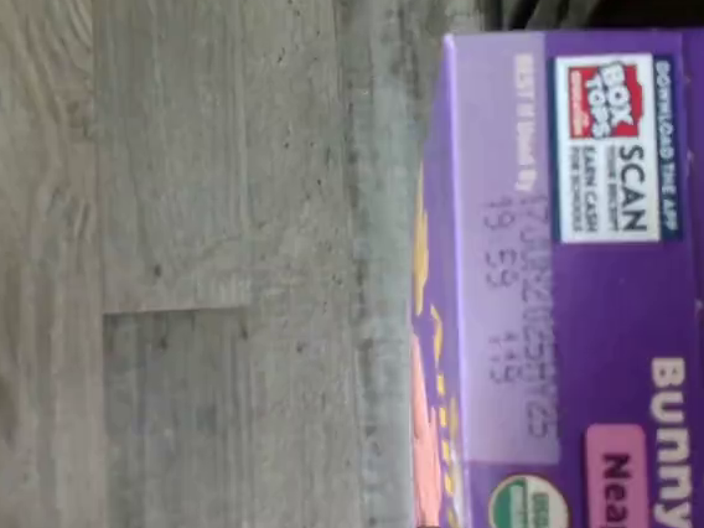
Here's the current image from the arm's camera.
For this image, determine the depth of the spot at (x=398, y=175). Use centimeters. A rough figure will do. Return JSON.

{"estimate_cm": 44}

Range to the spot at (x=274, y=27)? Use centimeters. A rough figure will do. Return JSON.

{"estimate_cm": 44}

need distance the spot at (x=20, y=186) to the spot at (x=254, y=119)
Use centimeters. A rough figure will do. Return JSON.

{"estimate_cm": 14}

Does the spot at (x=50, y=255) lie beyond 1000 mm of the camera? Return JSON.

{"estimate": false}

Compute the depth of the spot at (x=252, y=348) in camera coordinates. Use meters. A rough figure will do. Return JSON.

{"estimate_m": 0.43}

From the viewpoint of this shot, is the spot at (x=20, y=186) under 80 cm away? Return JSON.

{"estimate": true}

